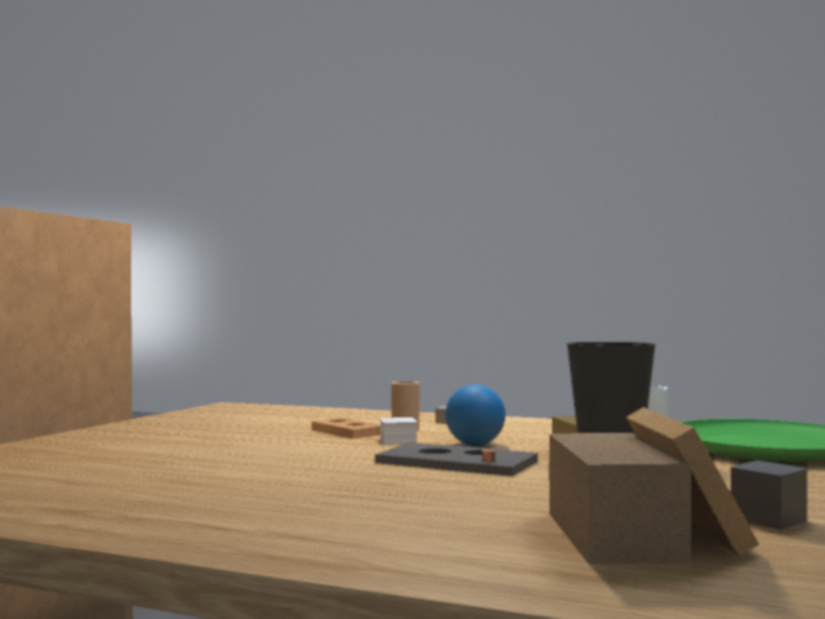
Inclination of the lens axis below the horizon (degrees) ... 0 degrees
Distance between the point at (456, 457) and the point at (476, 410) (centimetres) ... 9.2 centimetres
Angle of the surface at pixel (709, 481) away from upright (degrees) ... 0 degrees
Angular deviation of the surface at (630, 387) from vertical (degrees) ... 7 degrees
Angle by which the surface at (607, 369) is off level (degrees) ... 83 degrees
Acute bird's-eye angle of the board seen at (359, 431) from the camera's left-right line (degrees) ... 50 degrees
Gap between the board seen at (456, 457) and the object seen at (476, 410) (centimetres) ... 3.0 centimetres
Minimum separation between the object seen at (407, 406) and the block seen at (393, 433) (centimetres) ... 4.5 centimetres
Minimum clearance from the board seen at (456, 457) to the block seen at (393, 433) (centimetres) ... 4.4 centimetres
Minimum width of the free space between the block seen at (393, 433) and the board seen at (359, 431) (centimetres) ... 2.4 centimetres
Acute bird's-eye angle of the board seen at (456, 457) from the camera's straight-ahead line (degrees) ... 64 degrees
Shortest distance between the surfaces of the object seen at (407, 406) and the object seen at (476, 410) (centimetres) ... 8.3 centimetres
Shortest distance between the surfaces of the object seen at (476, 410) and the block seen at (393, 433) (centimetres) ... 3.3 centimetres
